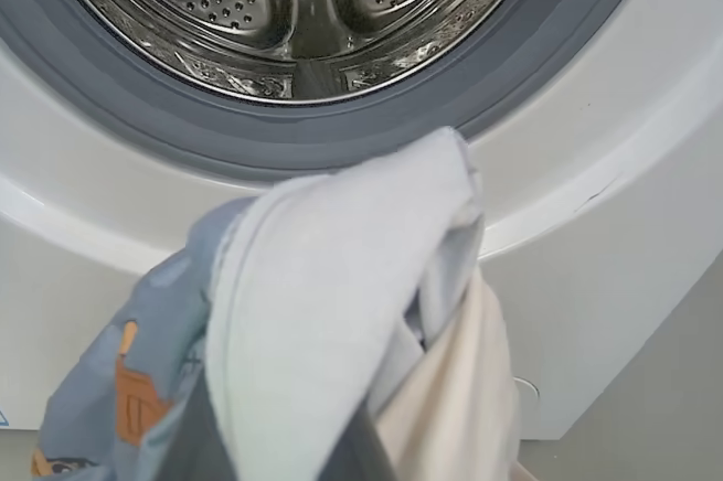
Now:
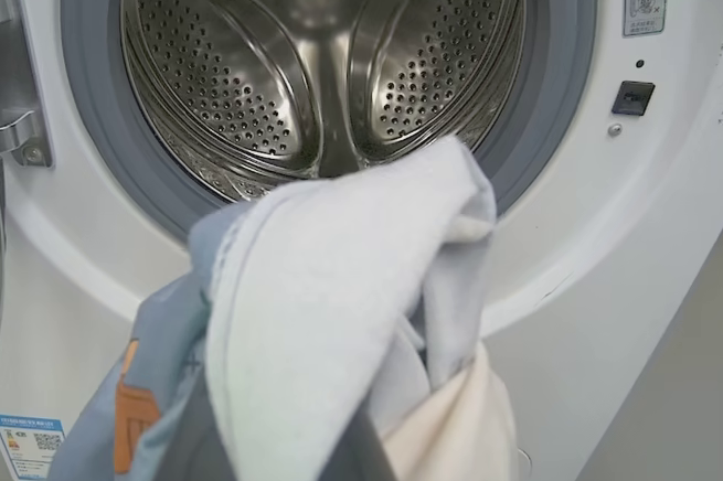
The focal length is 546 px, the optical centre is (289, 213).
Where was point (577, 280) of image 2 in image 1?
[635, 176]
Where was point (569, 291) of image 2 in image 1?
[621, 191]
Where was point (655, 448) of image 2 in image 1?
[662, 368]
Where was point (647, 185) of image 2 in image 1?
out of view
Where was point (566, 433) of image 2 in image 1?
[586, 360]
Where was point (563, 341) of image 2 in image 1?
[602, 255]
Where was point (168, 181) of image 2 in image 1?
[70, 33]
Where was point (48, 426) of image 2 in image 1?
out of view
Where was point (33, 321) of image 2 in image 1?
out of view
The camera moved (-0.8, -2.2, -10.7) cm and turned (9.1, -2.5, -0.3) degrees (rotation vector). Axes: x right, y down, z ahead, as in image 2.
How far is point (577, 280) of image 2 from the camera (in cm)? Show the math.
In image 1: (635, 176)
Lens distortion: small
With the camera's turn undone = (635, 176) rotated by (-9.1, 2.5, 0.3) degrees = (670, 265)
Parallax in x = 670 − 577 = 93 px
Pixels from centre = 670 − 289 = 381 px
Depth = (focal length × move right − pixels from centre × move ahead) ÷ parallax = (546 × (-0.8) − 381 × (-10.7)) ÷ 93 = (-436.8 − (-4076.7)) ÷ 93 = 3639.9 ÷ 93 = 39.1 cm
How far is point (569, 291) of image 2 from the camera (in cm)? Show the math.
In image 1: (621, 191)
Lens distortion: small
With the camera's turn undone = (621, 191) rotated by (-9.1, 2.5, 0.3) degrees = (657, 281)
Parallax in x = 657 − 569 = 88 px
Pixels from centre = 657 − 289 = 368 px
Depth = (focal length × move right − pixels from centre × move ahead) ÷ parallax = (546 × (-0.8) − 368 × (-10.7)) ÷ 88 = (-436.8 − (-3937.6)) ÷ 88 = 3500.8 ÷ 88 = 39.8 cm
